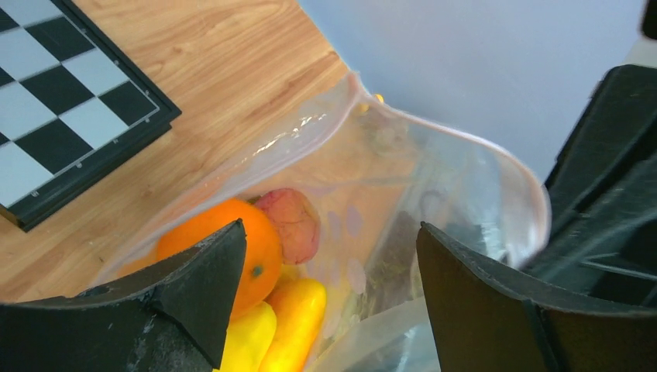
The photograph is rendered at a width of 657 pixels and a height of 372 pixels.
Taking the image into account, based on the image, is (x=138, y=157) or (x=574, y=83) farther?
(x=574, y=83)

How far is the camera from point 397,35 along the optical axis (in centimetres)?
59.4

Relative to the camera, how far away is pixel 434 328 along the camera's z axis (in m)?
0.123

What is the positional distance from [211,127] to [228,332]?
9.95 inches

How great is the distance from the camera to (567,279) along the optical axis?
11.4 centimetres

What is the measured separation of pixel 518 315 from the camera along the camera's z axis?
0.226 ft

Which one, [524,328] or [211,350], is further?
[211,350]

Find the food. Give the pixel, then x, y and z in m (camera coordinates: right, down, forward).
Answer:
(294, 309), at (-0.032, 0.097, 0.270)

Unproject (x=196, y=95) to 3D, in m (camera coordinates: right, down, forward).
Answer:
(-0.163, -0.110, 0.393)

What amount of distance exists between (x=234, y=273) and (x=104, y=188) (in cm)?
24.7

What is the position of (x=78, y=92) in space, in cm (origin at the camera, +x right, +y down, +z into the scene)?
(-21.7, -8.2, 28.1)

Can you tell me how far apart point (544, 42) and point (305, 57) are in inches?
14.56

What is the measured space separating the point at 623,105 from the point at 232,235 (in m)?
0.167

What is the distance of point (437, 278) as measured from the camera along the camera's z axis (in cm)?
12.0

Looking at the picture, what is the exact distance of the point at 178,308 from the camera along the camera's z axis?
0.083 meters

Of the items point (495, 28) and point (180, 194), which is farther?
point (495, 28)

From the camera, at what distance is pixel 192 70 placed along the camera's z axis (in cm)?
39.9

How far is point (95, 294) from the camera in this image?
2.82 inches
